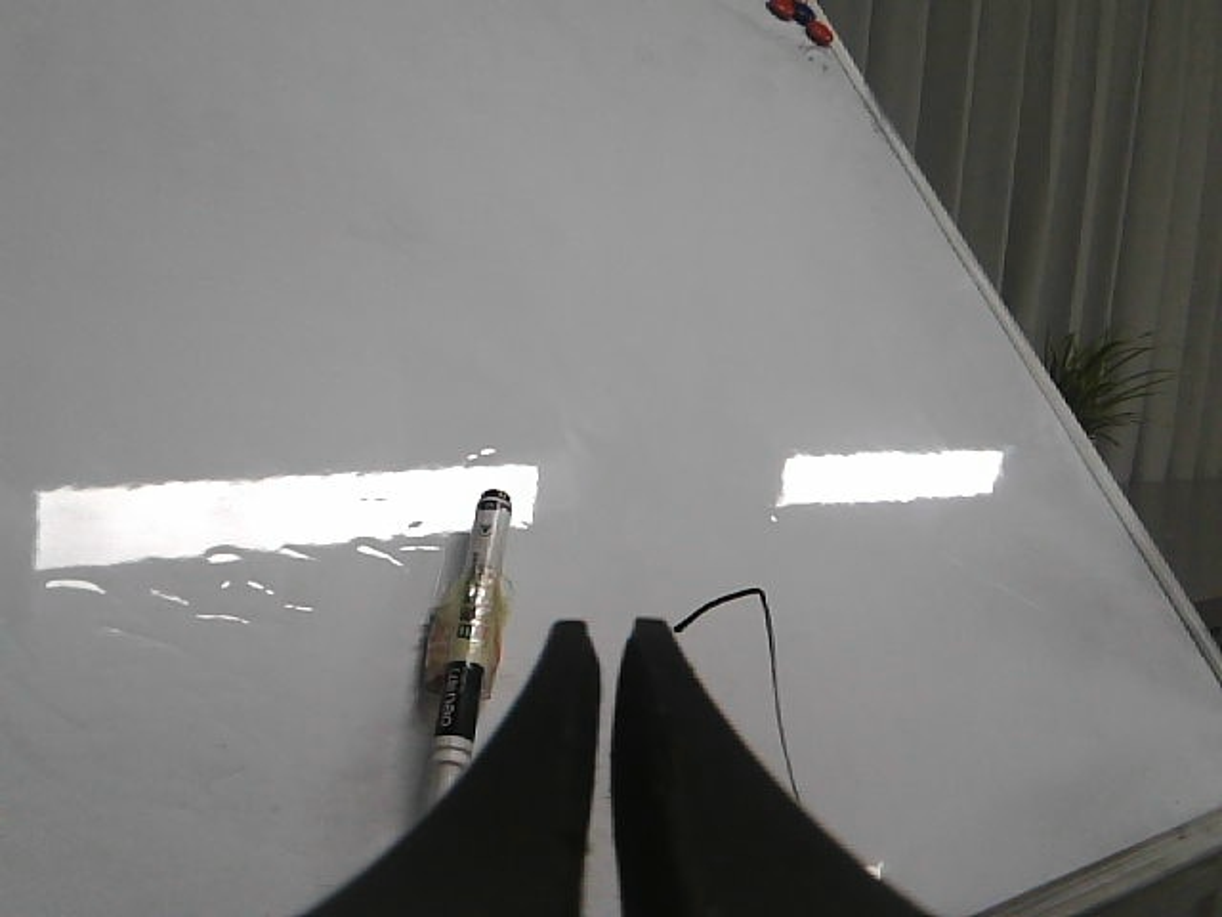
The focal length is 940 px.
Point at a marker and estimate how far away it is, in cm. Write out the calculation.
Position in the image: (472, 654)
Edges: (449, 640), (498, 650)
Span in pixels = √((498 − 449)² + (650 − 640)²) = 50 px
True span ≈ 1.9 cm
Distance from the camera = focal length × true span / span in pixels = 940 × 1.9 / 50 = 35.7 cm
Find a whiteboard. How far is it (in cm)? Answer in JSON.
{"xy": [354, 266], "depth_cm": 46.4}
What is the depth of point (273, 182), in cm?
46.8
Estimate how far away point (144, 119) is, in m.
0.448
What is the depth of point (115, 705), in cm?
31.2
